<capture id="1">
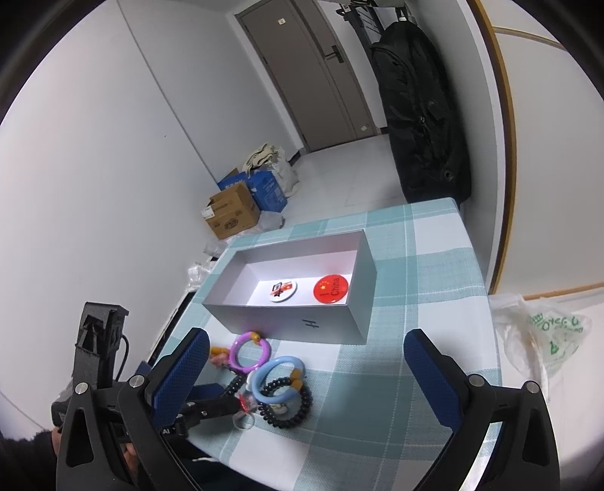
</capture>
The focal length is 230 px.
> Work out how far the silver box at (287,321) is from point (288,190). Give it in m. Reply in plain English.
Going straight from the silver box at (287,321) to point (288,190) covers 1.545 m.
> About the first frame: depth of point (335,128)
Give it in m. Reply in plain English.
In camera coordinates, point (335,128) has a depth of 2.180 m.
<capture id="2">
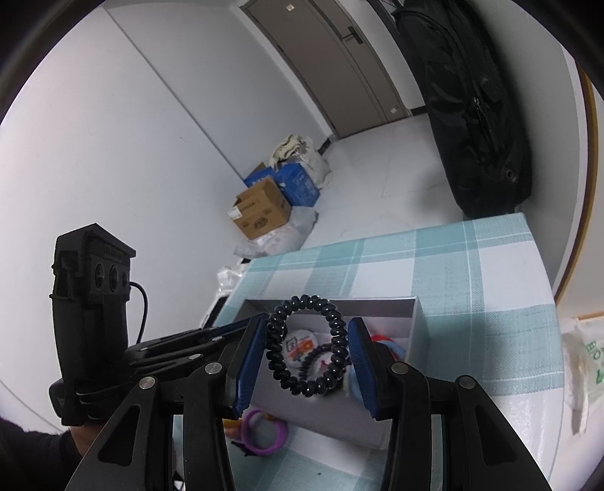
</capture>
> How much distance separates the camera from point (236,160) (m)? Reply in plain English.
The range from the camera to point (236,160) is 1.307 m.
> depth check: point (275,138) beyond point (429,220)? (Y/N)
Y
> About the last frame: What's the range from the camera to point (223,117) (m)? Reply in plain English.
Seen from the camera, point (223,117) lies at a depth of 1.221 m.
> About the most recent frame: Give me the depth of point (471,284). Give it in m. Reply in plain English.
In camera coordinates, point (471,284) has a depth of 0.172 m.
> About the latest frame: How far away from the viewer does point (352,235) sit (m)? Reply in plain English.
From the look of it, point (352,235) is 1.033 m from the camera.
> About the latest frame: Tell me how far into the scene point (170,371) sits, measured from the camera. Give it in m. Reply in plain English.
The distance from the camera to point (170,371) is 0.093 m.
